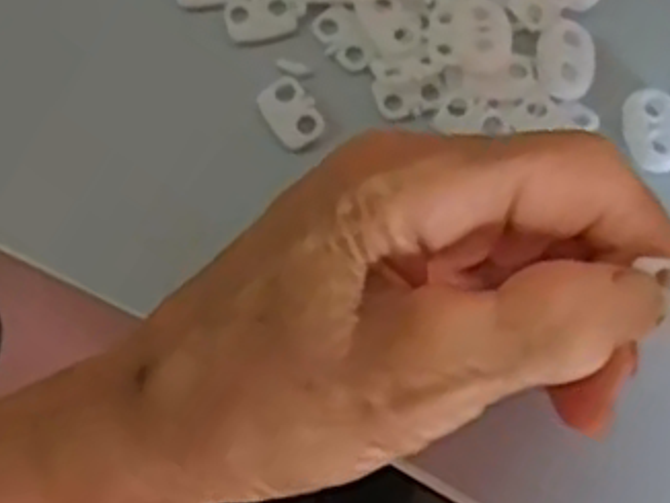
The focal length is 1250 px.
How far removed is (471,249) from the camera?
25.5 centimetres

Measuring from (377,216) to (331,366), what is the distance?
3.1cm

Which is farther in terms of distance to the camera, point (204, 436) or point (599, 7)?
point (599, 7)

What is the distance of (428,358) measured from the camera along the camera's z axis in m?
0.23

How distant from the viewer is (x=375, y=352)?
0.765 ft

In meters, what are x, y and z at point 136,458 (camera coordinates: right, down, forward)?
(-0.039, 0.041, 0.245)

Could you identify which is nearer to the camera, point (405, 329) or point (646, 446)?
point (405, 329)

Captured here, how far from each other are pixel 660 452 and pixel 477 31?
113 millimetres

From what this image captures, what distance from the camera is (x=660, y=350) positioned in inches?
12.08

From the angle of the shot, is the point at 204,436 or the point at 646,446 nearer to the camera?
the point at 204,436

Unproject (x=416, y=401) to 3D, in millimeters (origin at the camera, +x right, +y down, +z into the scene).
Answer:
(15, 28, 231)

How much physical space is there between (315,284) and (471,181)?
0.120 feet

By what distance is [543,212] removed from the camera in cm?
25.1

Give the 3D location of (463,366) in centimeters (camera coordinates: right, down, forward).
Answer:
(2.4, 2.1, 23.1)

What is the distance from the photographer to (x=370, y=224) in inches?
9.50

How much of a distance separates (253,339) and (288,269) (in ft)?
0.05

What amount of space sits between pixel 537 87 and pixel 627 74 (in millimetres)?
25

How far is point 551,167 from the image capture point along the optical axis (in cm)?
24.7

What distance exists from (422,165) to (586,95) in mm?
94

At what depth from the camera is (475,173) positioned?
24.4 cm

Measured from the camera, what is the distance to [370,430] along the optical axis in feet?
0.77
